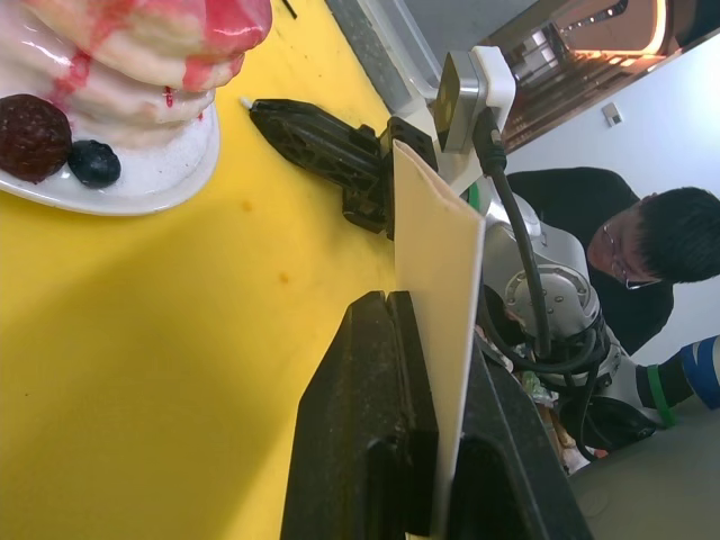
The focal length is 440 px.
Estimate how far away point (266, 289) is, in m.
0.178
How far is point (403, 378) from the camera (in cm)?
6.4
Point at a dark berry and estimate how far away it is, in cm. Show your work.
Position in the image: (36, 140)
Endpoints: (35, 97), (35, 182)
Span in the image = 182 - 97 = 85 px
Real span ≈ 2.0 cm
Distance from the camera = focal length · real span / span in the image = 440 · 2.0 / 85 = 10.4 cm
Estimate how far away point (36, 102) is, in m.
0.101
